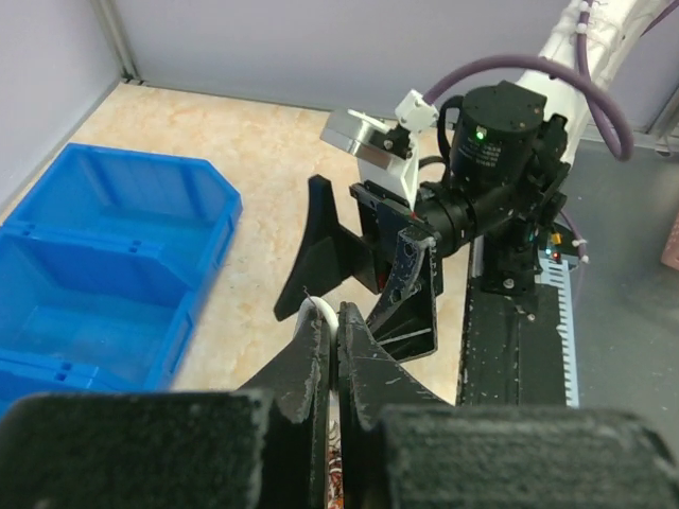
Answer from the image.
Depth comparison of the surface at <291, 233> and the surface at <243, 111>: the farther is the surface at <243, 111>.
The z-distance from the camera to the surface at <353, 62> is 83 cm.
The z-distance from the camera to the surface at <592, 129> is 80 cm.
From the lens, the surface at <310, 273> is about 38 cm away.
Relative to the camera, the surface at <441, 348> sits at a depth of 56 cm.
The 3D distance between the surface at <592, 129> and the surface at <291, 233> comes to 56 cm.
